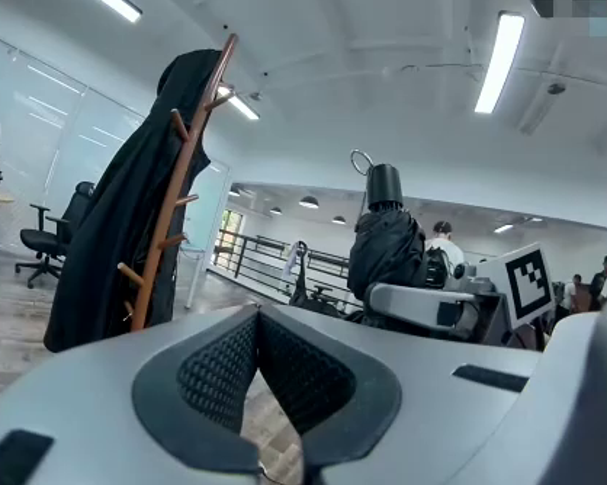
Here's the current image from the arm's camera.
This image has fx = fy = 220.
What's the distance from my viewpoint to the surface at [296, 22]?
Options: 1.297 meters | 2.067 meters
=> 2.067 meters
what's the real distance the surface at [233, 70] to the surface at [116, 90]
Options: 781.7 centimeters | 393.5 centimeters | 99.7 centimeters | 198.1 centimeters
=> 198.1 centimeters
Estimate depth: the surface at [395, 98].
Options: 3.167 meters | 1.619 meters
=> 3.167 meters
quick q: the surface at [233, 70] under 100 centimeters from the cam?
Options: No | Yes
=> No
